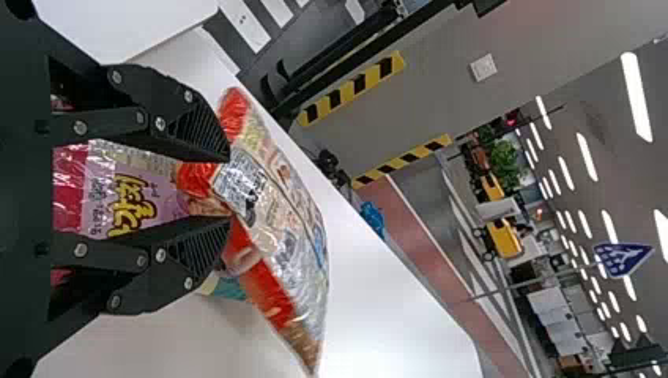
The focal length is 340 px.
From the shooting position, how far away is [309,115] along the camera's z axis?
2.298m

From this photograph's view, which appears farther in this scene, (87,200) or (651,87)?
(651,87)

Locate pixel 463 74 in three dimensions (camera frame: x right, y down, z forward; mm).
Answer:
(740, -671, 2027)

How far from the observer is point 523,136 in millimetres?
8409

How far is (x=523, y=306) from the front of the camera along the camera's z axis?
29.123ft

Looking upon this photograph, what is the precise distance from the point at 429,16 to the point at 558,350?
10.674 meters

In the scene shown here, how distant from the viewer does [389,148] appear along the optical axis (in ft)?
7.777

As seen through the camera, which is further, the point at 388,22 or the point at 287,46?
the point at 287,46

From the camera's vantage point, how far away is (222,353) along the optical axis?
359mm

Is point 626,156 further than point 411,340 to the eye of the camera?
Yes

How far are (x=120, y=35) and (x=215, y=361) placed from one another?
33.3 centimetres

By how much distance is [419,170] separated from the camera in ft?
16.503

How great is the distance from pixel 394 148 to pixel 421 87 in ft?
1.493

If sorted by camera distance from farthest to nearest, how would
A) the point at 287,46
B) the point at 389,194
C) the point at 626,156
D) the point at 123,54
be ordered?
1. the point at 626,156
2. the point at 389,194
3. the point at 287,46
4. the point at 123,54

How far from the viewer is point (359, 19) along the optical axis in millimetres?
6562

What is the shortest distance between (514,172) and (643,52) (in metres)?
6.014

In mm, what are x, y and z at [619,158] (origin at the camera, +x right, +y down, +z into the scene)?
(4202, -439, 5079)

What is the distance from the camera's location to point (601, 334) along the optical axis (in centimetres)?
909.4

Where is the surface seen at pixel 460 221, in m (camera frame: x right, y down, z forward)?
(2.216, 0.616, 6.239)

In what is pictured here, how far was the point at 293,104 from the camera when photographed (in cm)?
144.6

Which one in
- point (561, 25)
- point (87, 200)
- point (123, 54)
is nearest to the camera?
point (87, 200)

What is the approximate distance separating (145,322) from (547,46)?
225.7 cm

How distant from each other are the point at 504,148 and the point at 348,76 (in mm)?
7805
